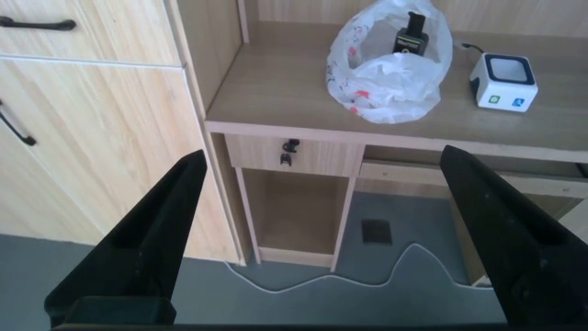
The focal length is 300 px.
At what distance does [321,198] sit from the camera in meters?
1.050

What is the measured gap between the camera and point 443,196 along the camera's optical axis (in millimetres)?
1169

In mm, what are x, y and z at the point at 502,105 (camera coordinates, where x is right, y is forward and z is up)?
(382, 567, 119)

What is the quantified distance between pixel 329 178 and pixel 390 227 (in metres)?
0.284

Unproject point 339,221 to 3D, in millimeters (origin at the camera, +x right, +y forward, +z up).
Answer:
(111, 799, -137)

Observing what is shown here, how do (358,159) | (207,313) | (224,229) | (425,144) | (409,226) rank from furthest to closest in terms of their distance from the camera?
(409,226) → (207,313) → (224,229) → (358,159) → (425,144)

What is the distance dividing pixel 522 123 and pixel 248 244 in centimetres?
76.7

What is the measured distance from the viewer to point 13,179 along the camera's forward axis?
0.742 metres

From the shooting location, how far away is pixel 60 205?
0.808 m

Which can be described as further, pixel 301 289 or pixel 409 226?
pixel 409 226

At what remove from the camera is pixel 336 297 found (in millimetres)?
951

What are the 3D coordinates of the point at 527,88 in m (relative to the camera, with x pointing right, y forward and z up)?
(0.413, 0.544, 0.144)

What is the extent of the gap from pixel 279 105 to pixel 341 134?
13.2cm

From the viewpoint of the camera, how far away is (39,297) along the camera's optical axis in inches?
35.81

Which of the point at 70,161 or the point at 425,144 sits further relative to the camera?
the point at 70,161

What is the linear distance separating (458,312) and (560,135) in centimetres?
63.5

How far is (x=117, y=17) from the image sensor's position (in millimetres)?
420

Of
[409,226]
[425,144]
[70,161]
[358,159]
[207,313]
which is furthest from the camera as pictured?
[409,226]

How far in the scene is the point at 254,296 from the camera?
0.943 metres

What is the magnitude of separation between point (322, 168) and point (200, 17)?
1.134 feet

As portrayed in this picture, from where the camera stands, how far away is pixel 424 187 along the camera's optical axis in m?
1.162

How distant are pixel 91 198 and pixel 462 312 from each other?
1111 mm

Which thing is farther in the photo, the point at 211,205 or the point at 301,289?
the point at 301,289
